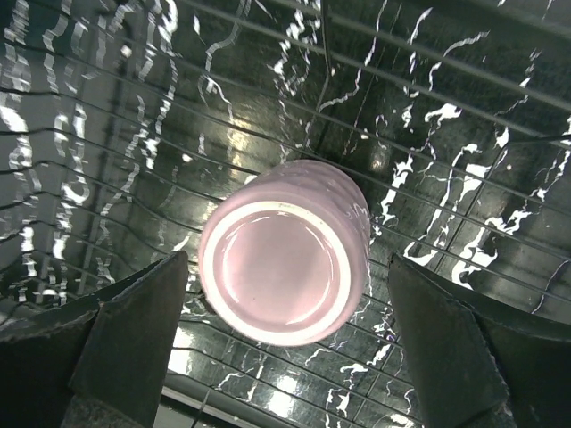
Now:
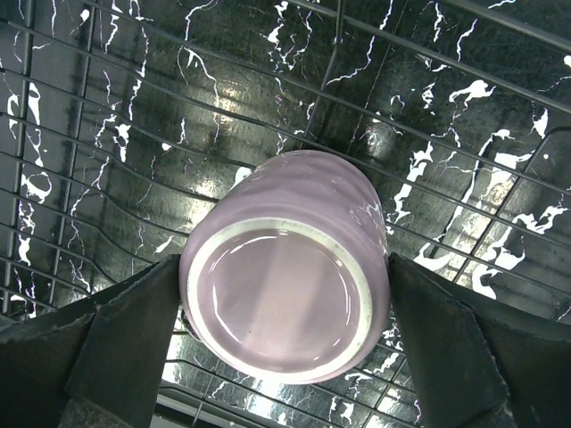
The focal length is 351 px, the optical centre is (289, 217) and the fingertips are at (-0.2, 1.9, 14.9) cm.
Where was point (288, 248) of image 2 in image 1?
[285, 226]
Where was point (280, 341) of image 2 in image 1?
[278, 306]
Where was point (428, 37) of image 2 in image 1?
[405, 68]
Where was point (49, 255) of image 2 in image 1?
[80, 252]
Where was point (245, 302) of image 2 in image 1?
[251, 273]
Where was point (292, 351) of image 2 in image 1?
[288, 315]
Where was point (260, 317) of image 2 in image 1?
[262, 286]
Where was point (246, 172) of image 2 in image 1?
[254, 177]
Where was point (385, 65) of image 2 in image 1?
[371, 91]
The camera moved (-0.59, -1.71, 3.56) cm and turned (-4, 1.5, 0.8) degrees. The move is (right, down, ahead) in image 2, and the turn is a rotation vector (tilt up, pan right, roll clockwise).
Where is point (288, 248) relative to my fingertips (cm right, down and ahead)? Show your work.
Same point in image 1: (285, 226)
Lens distortion: small
With the camera's turn undone = (285, 226) rotated by (4, -1.5, -0.8) degrees = (276, 202)
Shift in y = 202 - 248 = -46 px
Pixels from centre = 202 - 217 = -15 px
Depth = (focal length × move down - pixels from centre × move ahead) / shift = (351 × (-1.71) - (-15) × 3.56) / (-46) = (-600.21 - (-53.4)) / (-46) = -546.81 / (-46) = 11.9 cm
Right of the camera = (x - centre x) × depth / focal length = (288 - 289) × 11.9 / 351 = 0.0 cm
Down from the camera = (y - centre y) × depth / focal length = (248 - 217) × 11.9 / 351 = 1.1 cm
Offset = (right, down, depth) - fingertips = (0.0, 1.1, 11.9) - (-0.2, 1.9, 14.9) = (0.2, -0.8, -3.0) cm
Is that point where the fingertips would close? no
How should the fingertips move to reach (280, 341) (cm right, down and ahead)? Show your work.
Same point in image 1: (278, 306)
Lens distortion: small
With the camera's turn undone = (278, 306) rotated by (4, -1.5, -0.8) degrees = (270, 281)
Shift in y = 281 - 341 = -60 px
Pixels from centre = 281 - 217 = 64 px
Depth = (focal length × move down - pixels from centre × move ahead) / shift = (351 × (-1.71) - 64 × 3.56) / (-60) = (-600.21 - 227.84) / (-60) = -828.05 / (-60) = 13.8 cm
Right of the camera = (x - centre x) × depth / focal length = (280 - 289) × 13.8 / 351 = -0.4 cm
Down from the camera = (y - centre y) × depth / focal length = (341 - 217) × 13.8 / 351 = 4.9 cm
Offset = (right, down, depth) - fingertips = (-0.4, 4.9, 13.8) - (-0.2, 1.9, 14.9) = (-0.2, 3.0, -1.1) cm
Is that point where the fingertips would close? maybe
